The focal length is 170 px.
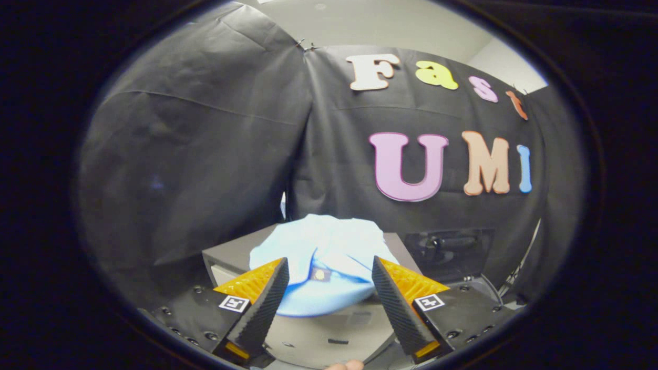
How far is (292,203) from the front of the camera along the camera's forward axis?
2.101ft

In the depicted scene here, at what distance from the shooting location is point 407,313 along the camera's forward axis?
0.054 meters

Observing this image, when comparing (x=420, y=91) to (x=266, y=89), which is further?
(x=420, y=91)

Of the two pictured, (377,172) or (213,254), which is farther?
(377,172)

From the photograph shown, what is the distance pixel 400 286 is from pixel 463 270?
1.816ft

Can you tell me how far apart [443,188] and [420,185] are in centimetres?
9.9

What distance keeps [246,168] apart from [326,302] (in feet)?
1.231

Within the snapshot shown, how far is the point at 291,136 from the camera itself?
0.548 metres

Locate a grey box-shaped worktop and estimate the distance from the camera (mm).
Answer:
[230, 254], 249 mm

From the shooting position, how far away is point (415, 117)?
56.8 centimetres

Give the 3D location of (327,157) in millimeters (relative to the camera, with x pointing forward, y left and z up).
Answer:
(659, 8, 120)

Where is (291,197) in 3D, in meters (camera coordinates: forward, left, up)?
(0.641, 0.141, -0.055)

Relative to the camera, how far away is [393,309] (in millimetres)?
70

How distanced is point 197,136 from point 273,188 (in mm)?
286

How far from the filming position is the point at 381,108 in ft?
1.978

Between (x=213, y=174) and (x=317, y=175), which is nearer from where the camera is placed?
(x=213, y=174)

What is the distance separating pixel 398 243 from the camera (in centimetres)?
35.3

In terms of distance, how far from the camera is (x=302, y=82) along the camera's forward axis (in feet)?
1.996
